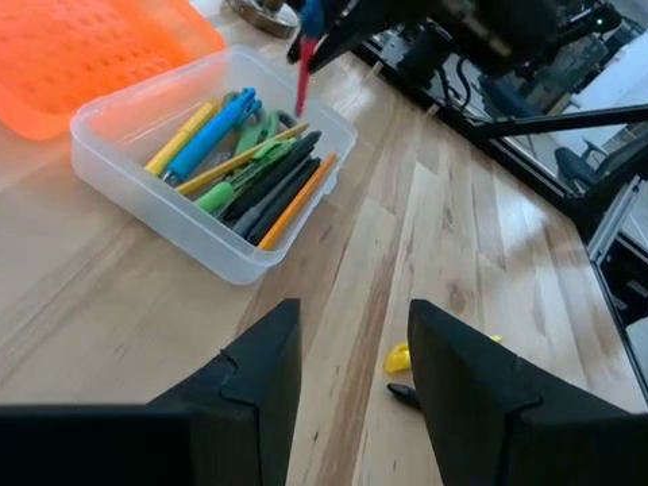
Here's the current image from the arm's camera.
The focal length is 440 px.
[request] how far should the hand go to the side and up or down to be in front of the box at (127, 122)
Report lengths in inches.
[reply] I'd say 5.3 inches to the left and 1.4 inches up.
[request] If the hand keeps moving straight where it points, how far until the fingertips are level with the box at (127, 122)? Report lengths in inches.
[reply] Something like 7.4 inches.
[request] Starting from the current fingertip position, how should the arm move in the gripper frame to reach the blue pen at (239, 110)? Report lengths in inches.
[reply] Go 2.9 inches to the left, 1.6 inches up and 10.1 inches forward.
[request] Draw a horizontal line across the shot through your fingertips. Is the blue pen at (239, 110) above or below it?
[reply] The blue pen at (239, 110) appears above the fingertips in the shot.
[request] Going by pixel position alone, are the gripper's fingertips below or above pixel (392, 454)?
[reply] In the camera image, the gripper's fingertips are above pixel (392, 454).
